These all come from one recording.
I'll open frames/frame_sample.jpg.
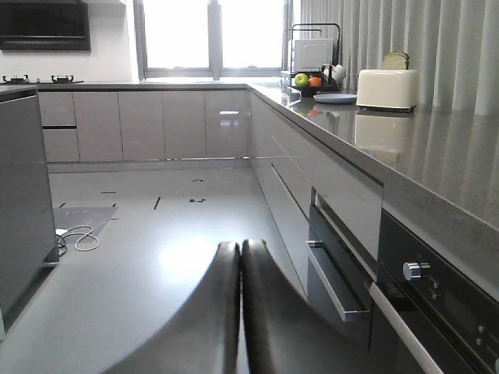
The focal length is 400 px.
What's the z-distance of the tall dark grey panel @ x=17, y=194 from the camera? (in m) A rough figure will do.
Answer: 1.7 m
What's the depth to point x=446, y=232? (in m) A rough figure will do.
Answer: 0.6 m
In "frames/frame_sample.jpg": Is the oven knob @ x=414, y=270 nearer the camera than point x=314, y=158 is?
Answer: yes
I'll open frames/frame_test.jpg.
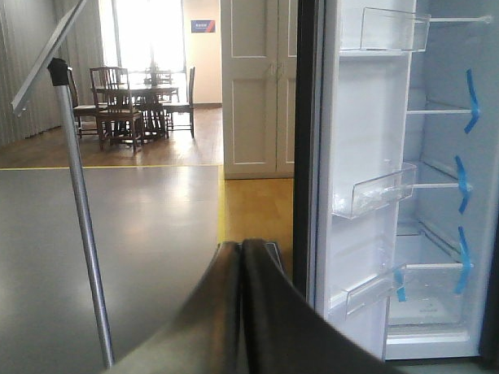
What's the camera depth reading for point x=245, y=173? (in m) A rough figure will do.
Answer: 3.8 m
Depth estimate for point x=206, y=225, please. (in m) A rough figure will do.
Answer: 2.7 m
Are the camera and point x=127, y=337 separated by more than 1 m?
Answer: yes
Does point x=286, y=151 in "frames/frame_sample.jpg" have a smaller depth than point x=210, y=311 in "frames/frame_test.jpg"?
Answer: no
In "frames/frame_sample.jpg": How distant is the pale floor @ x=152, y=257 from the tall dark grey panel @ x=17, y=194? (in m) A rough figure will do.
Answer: 0.8 m
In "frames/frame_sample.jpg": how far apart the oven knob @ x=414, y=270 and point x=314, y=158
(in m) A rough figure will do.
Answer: 0.7 m
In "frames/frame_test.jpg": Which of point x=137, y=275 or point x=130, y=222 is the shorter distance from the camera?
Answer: point x=137, y=275
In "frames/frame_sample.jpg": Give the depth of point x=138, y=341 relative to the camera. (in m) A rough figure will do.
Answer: 1.5 m
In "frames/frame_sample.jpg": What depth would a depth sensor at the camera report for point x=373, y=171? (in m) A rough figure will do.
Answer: 0.9 m
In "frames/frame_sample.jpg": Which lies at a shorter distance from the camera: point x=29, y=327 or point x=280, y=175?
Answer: point x=29, y=327
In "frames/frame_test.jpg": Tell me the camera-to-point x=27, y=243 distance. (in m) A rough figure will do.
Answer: 2.5 m
